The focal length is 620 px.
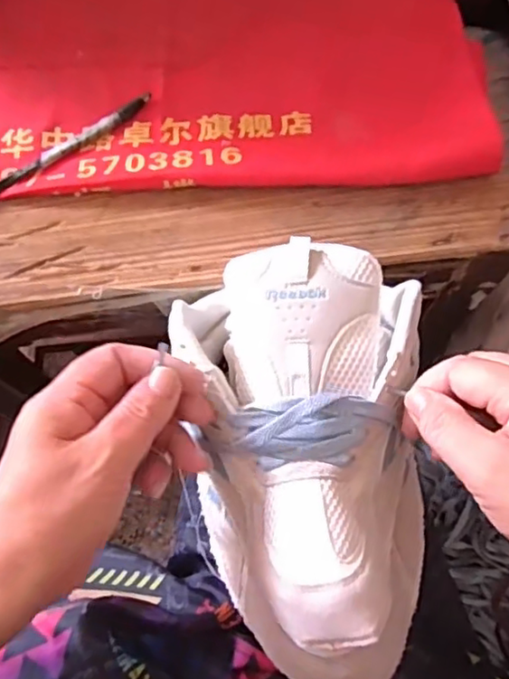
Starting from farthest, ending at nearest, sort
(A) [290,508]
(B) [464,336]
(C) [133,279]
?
(B) [464,336] → (C) [133,279] → (A) [290,508]

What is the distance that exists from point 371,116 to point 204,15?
0.142m

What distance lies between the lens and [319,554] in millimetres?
285

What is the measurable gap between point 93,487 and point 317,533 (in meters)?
0.107

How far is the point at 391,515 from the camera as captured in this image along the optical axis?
1.133 ft

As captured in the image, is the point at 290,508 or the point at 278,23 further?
the point at 278,23

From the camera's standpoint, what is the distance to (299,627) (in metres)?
0.281

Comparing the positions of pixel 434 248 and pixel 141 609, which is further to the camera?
pixel 434 248

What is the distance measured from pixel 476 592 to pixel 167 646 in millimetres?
490

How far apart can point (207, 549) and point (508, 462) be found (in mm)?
196

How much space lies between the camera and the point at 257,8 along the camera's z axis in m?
0.446

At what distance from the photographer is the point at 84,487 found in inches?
10.18

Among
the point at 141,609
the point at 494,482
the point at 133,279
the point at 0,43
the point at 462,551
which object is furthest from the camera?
the point at 462,551

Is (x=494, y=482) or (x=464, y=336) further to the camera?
(x=464, y=336)

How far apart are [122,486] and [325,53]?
32.8 cm

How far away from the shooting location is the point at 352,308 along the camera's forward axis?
1.060 feet

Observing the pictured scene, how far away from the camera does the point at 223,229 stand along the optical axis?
1.285 feet

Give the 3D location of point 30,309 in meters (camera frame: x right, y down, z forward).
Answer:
(-0.140, -0.018, 0.382)

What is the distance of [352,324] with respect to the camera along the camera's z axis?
1.057 feet

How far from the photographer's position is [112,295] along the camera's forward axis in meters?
0.378

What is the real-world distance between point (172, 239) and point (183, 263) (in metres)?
0.018

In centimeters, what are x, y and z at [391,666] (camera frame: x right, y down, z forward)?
(7.4, 17.7, 33.1)

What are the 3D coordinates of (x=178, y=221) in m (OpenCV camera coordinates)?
(-0.048, -0.075, 0.393)
